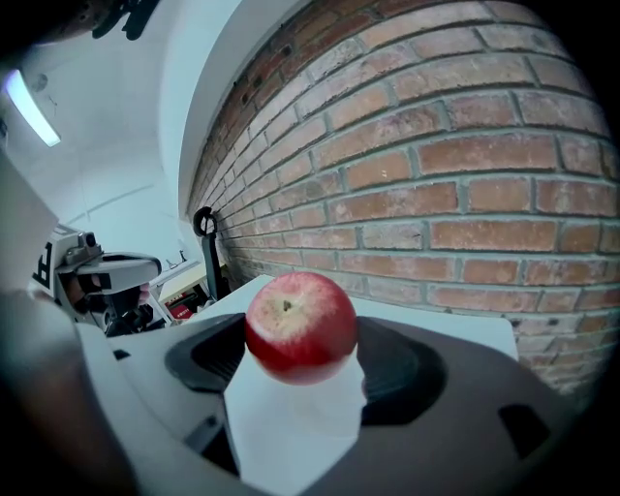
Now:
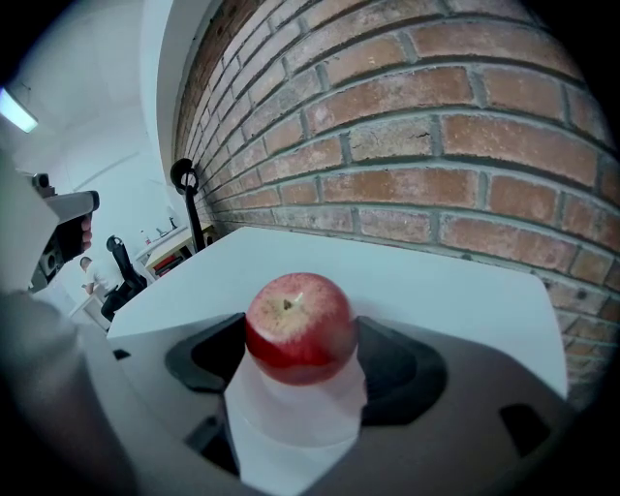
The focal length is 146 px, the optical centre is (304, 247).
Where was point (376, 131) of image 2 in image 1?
[382, 229]
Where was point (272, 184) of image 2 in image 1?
[295, 249]
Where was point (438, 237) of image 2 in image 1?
[426, 299]
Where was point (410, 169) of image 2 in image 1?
[405, 256]
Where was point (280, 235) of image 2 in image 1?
hidden
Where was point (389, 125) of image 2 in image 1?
[392, 227]
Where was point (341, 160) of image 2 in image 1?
[355, 245]
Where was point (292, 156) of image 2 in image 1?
[315, 234]
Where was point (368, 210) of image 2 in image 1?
[375, 280]
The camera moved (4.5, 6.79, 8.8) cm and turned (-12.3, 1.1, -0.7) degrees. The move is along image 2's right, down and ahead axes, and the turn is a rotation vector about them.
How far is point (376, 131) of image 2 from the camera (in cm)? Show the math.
Match in image 1: (382, 229)
Lens distortion: too large to triangulate
Depth by eye ≈ 14.8 cm
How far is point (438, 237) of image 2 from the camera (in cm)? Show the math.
Match in image 1: (426, 299)
Lens distortion: too large to triangulate
Depth by eye ≈ 16.4 cm
